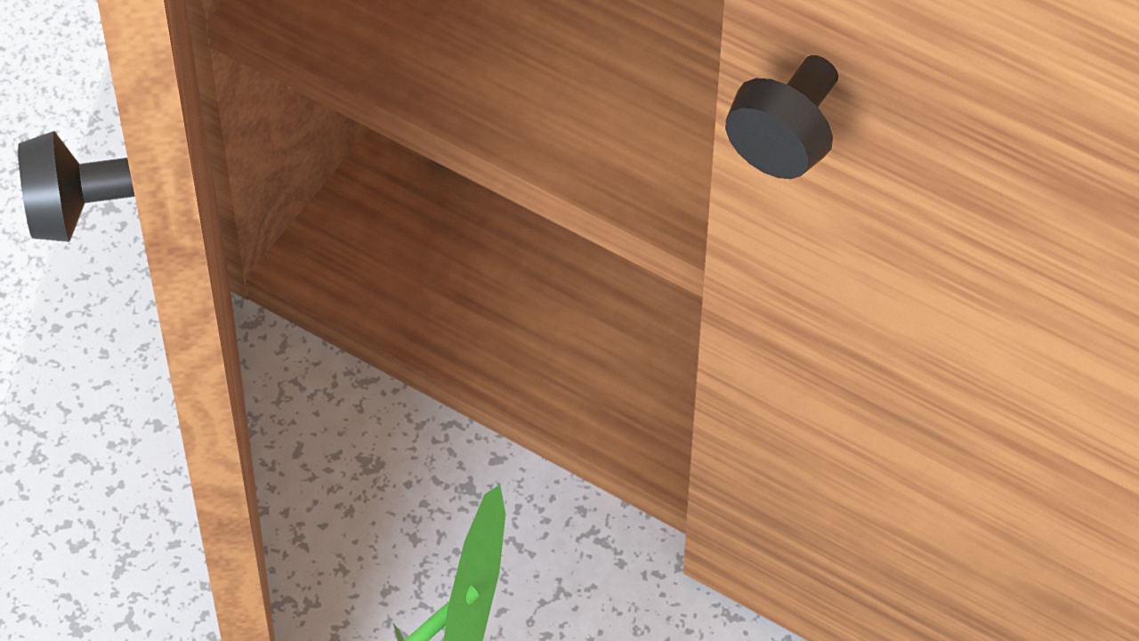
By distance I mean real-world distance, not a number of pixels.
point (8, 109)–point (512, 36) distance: 127 cm
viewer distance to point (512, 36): 94 cm
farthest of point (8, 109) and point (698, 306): point (8, 109)
